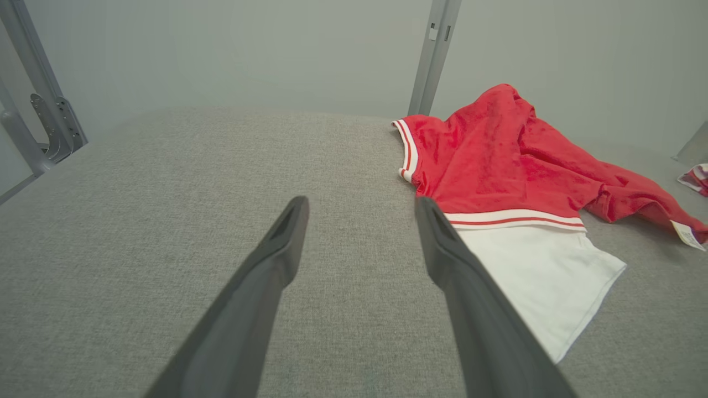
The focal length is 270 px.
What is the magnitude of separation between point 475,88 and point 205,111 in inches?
27.37

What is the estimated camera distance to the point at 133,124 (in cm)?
38.5

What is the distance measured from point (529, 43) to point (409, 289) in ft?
2.622

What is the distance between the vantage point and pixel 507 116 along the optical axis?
325 millimetres

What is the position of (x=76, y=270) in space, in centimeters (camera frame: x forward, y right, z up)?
(18.6, -20.0, -5.8)

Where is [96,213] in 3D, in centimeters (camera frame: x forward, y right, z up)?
(22.9, -22.5, -2.0)

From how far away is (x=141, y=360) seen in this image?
152 mm

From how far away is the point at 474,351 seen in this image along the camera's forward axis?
62mm

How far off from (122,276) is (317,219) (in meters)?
0.150

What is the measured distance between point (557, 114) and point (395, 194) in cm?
83.1

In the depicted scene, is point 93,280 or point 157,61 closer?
point 93,280

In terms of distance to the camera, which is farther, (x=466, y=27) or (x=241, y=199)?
(x=466, y=27)

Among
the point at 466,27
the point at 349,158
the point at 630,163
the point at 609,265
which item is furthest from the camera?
the point at 466,27

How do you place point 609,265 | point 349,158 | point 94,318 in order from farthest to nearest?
point 349,158 → point 609,265 → point 94,318

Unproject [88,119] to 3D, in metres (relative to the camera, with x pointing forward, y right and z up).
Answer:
(0.748, -0.764, 0.208)

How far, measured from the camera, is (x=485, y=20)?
0.661m

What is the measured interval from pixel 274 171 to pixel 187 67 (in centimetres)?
60.0

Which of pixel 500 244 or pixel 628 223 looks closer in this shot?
pixel 500 244

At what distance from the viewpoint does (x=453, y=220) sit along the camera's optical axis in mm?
251

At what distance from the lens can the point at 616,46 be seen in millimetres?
703

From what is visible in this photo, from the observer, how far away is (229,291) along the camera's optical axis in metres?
0.067

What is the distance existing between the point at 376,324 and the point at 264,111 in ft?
1.234

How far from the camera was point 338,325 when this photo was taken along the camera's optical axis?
0.594ft
